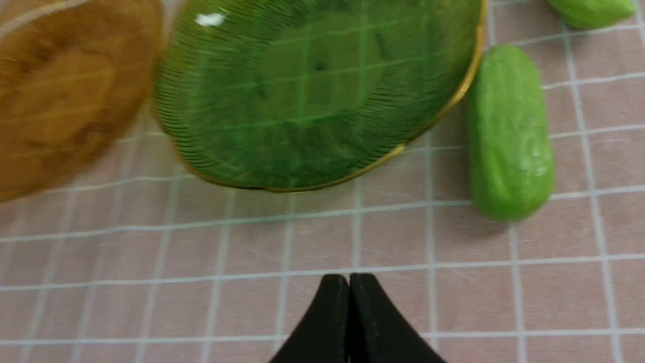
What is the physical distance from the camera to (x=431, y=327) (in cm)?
26.8

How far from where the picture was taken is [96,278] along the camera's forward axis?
32.2 centimetres

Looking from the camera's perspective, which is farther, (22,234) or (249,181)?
(22,234)

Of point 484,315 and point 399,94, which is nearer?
point 484,315

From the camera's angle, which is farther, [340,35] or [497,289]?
[340,35]

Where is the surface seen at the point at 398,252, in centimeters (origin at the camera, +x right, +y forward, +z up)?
(4.2, 28.8, -4.0)

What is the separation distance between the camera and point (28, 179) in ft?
1.156

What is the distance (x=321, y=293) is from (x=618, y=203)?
0.806 feet

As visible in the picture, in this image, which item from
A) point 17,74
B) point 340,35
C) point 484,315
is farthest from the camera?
point 17,74

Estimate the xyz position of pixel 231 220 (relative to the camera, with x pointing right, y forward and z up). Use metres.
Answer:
(-0.071, 0.321, -0.021)

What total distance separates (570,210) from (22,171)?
39.7 cm

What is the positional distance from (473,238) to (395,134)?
0.082 m

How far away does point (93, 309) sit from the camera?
311 millimetres

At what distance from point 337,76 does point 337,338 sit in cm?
29.0

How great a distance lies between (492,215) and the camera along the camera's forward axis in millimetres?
261

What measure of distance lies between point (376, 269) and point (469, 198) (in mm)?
74

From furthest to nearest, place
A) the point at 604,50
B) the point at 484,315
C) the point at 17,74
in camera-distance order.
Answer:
1. the point at 17,74
2. the point at 604,50
3. the point at 484,315

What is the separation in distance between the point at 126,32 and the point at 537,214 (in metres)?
0.357

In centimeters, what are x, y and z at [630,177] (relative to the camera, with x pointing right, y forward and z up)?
(18.1, 28.0, 0.7)

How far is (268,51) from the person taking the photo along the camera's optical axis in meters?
0.377

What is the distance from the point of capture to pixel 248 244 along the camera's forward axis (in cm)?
31.2

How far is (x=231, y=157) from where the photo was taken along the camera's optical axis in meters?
0.332

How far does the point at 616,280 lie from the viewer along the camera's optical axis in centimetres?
26.0
